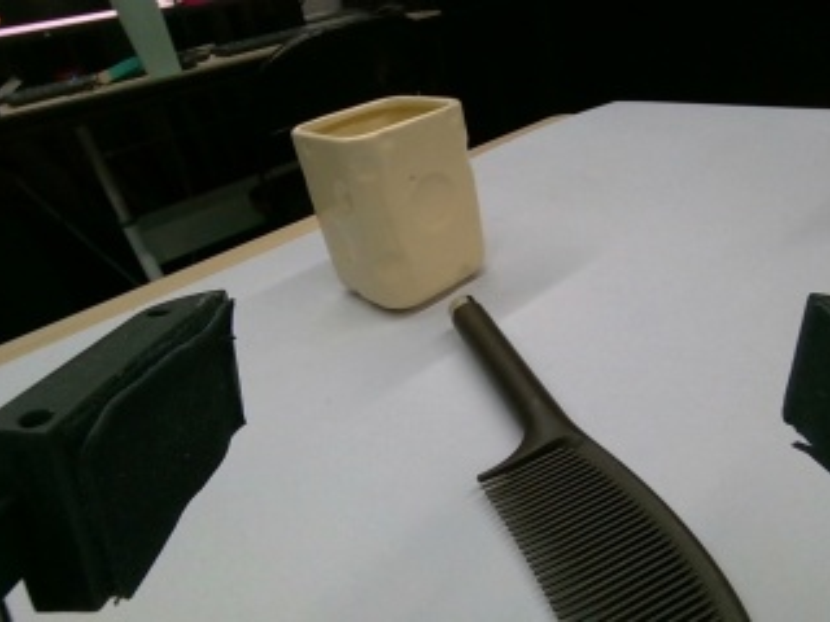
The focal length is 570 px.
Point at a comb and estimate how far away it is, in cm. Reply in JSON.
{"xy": [623, 566], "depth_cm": 17.4}
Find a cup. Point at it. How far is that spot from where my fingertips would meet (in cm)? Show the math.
Where the fingertips would meet: pixel (522, 321), depth ≈ 11.2 cm
Cup: pixel (382, 151), depth ≈ 29.1 cm
Forward = object depth − fingertip depth = 29.1 − 11.2 = 17.9 cm
Right of the fingertips ≈ -5.6 cm
Down from the fingertips ≈ -8.5 cm
Distance = √(forward² + right² + down²) = √(17.9² + (-5.6)² + (-8.5)²) = 20.6 cm
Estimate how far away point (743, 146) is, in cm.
50.4
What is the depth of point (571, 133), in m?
0.626
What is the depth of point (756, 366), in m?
0.254
